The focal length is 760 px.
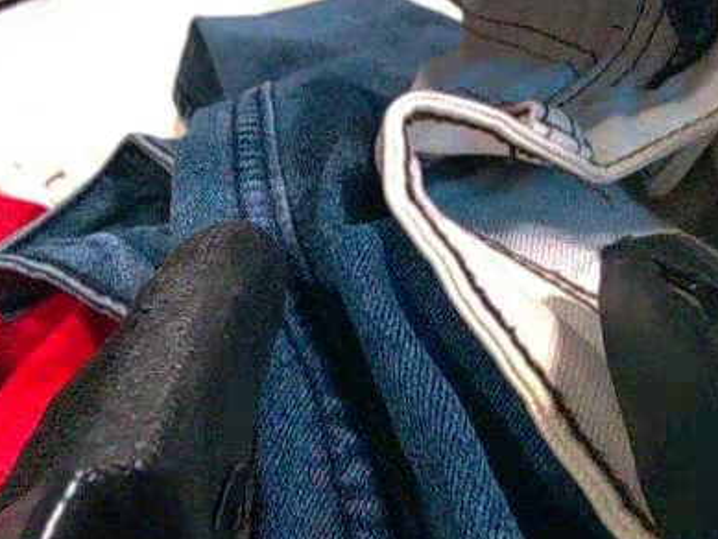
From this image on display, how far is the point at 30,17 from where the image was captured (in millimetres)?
515

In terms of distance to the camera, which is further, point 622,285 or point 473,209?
point 473,209

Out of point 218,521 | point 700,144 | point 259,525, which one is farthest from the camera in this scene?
point 700,144

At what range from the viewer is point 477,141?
11.4 centimetres

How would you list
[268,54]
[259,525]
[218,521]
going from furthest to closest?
[268,54]
[259,525]
[218,521]

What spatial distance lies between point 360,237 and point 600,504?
4.9 cm

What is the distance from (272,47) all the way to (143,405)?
0.643ft

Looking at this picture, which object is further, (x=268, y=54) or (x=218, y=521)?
(x=268, y=54)

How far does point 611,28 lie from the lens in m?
0.140

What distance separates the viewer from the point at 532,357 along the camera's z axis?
10.0 centimetres

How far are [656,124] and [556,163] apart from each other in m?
0.020

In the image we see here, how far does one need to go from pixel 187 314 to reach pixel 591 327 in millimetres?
60

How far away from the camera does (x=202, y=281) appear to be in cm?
8.3

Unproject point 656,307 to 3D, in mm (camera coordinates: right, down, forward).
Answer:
(33, 4, 81)

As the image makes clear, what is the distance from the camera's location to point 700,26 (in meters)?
0.121

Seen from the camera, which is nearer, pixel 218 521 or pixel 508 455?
pixel 218 521

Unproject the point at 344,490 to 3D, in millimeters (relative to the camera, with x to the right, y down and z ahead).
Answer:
(-2, 29, 101)

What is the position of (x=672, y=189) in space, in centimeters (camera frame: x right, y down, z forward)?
(5.8, -1.5, 13.6)

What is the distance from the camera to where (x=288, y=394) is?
10.6 centimetres

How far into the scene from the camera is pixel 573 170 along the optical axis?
0.372 ft

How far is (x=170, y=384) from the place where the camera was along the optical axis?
6.6cm

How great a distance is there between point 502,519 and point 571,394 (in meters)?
0.019

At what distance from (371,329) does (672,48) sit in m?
0.076
